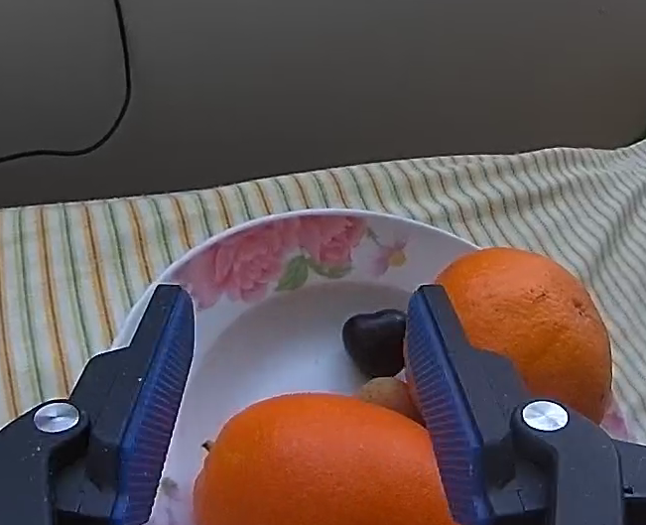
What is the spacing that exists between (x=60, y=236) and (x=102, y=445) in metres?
0.164

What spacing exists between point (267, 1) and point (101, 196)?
218 millimetres

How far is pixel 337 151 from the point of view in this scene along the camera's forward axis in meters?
0.576

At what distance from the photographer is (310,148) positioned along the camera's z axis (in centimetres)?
55.5

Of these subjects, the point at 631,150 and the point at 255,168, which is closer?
the point at 631,150

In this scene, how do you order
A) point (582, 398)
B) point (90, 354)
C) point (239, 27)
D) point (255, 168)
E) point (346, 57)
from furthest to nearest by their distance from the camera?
point (255, 168) > point (346, 57) > point (239, 27) > point (90, 354) > point (582, 398)

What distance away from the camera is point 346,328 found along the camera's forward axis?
0.221 meters

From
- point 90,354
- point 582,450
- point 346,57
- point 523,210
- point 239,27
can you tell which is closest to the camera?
point 582,450

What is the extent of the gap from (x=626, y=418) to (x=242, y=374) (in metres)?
0.170

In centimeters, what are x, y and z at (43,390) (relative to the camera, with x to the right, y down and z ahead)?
(-9.1, 4.6, 18.5)

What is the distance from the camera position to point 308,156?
1.845ft

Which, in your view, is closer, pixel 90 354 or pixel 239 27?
pixel 90 354

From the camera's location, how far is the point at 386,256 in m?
0.233

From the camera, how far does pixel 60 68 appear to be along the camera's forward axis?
0.386 m

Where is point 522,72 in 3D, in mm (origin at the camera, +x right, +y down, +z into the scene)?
(212, -192, 593)

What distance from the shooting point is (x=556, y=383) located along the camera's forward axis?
0.157 metres

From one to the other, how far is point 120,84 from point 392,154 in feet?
0.966

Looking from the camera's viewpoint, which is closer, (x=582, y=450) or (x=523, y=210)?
(x=582, y=450)

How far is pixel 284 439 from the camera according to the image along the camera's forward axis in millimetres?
138

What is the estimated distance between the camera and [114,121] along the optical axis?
0.444 meters

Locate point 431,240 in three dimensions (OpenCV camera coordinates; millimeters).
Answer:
(42, -8, 236)

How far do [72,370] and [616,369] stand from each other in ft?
0.757

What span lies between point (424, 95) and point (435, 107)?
0.085 feet
